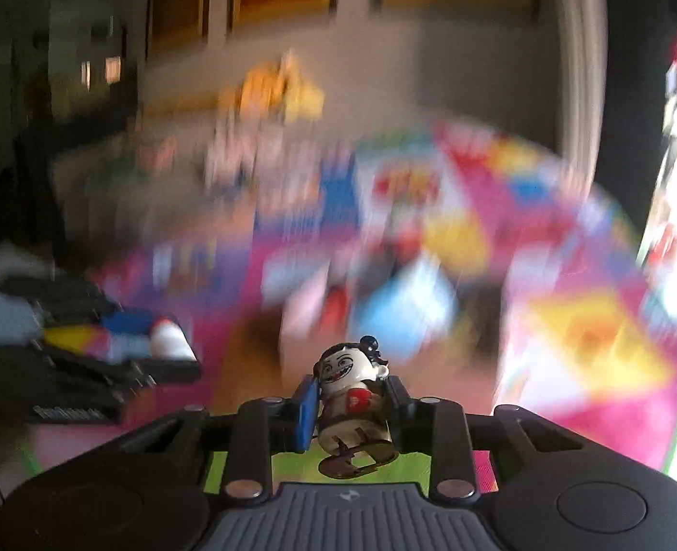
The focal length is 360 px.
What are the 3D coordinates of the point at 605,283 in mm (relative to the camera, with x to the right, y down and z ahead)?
(450, 6, 485)

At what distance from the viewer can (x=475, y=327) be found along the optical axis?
0.349 meters

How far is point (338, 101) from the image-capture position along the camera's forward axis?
5.163 ft

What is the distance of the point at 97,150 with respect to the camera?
5.980 feet

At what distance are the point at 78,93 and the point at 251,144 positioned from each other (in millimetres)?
1894

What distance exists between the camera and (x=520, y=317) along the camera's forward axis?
0.452 meters

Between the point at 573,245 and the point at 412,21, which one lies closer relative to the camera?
the point at 573,245

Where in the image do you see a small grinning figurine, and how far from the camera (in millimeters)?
(351, 397), 116 millimeters

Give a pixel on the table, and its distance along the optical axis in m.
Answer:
(249, 339), 0.413 m

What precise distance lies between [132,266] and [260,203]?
0.273 meters

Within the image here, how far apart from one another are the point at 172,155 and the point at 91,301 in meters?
1.901

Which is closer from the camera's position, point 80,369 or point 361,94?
point 80,369

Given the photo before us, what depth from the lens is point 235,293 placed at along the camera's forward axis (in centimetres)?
50.7

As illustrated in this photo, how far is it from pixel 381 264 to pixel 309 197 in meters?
0.286

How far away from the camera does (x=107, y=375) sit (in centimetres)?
13.8

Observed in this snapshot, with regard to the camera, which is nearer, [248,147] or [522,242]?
[522,242]

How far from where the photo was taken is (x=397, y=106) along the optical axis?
1464 mm

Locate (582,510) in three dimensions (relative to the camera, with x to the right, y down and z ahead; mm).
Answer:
(41, 38, 40)

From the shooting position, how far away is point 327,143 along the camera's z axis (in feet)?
4.753
